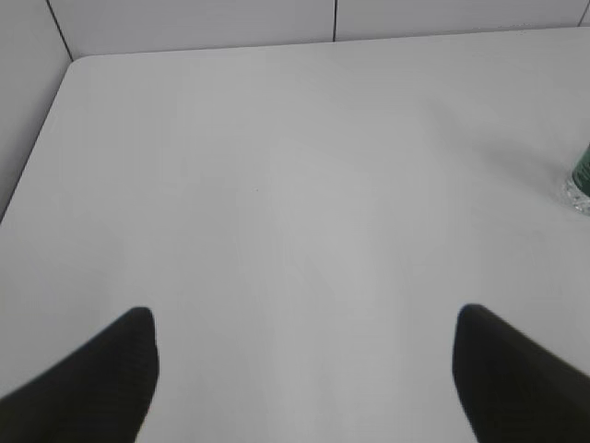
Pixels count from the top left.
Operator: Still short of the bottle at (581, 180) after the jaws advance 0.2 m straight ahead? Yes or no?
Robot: Yes.
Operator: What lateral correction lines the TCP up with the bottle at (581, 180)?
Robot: Right 276 mm.
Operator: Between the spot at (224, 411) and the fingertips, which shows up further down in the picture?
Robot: The spot at (224, 411).
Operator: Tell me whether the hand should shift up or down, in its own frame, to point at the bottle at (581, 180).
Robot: Down.
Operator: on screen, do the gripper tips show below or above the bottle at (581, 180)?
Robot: Below.
